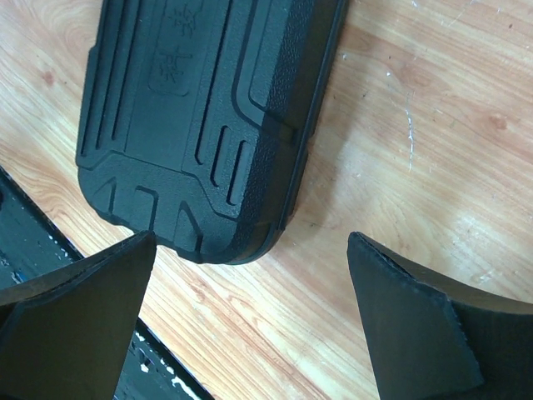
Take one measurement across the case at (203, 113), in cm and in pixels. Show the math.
Physical size: about 13.9 cm
Edge pixels: (85, 82), (306, 140)
Size in pixels = sqrt((306 - 85)^2 + (140 - 82)^2) = 228 px
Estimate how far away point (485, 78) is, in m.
0.17
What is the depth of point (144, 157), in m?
0.18
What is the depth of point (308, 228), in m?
0.21
